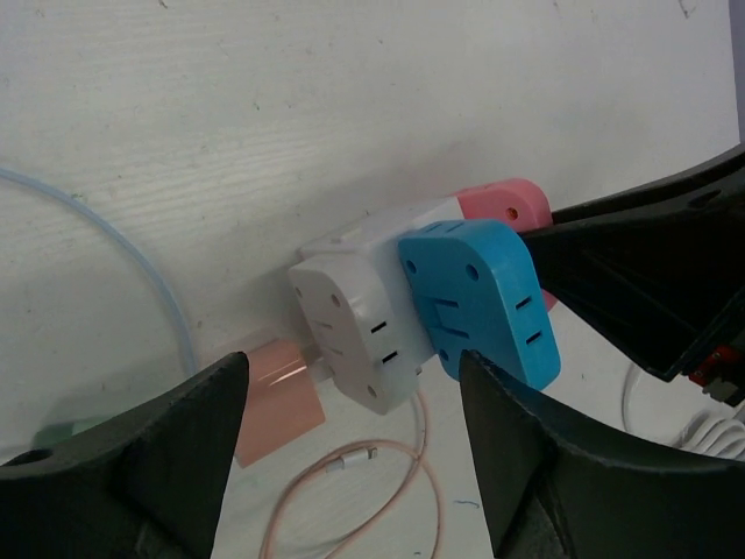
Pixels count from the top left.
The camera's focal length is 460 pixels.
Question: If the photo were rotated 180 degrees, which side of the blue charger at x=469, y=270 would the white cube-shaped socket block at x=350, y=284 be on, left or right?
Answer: Right

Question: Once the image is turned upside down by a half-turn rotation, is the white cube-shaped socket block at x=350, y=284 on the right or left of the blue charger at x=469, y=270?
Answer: Right

